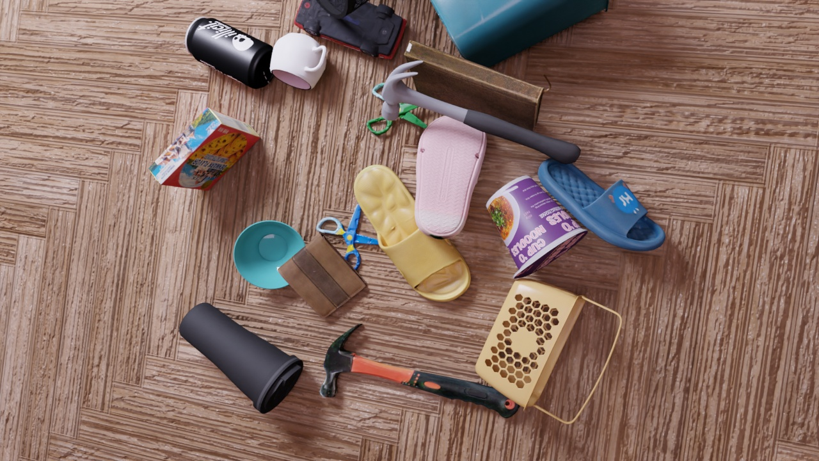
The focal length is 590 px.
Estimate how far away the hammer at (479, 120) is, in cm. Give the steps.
Edge pixels: (382, 98), (578, 147)
Physical size across the view: about 30.3 cm
Apparent size = sqrt((578 - 382)^2 + (147 - 98)^2) = 202 px
Depth = focal length * physical size / apparent size = 590 * 30.3 / 202 = 88.5 cm
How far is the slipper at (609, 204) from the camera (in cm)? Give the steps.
Edge pixels: (549, 159), (645, 250)
Physical size across the view: about 19.9 cm
Apparent size = sqrt((645 - 549)^2 + (250 - 159)^2) = 132 px
Depth = focal length * physical size / apparent size = 590 * 19.9 / 132 = 88.9 cm
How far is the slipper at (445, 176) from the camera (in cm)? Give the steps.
Edge pixels: (459, 121), (426, 234)
Physical size across the view: about 18.7 cm
Apparent size = sqrt((459 - 426)^2 + (234 - 121)^2) = 118 px
Depth = focal length * physical size / apparent size = 590 * 18.7 / 118 = 93.5 cm
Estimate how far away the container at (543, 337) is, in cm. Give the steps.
Edge pixels: (573, 294), (521, 407)
Physical size across the view: about 18.7 cm
Apparent size = sqrt((573 - 521)^2 + (407 - 294)^2) = 124 px
Depth = focal length * physical size / apparent size = 590 * 18.7 / 124 = 89.0 cm
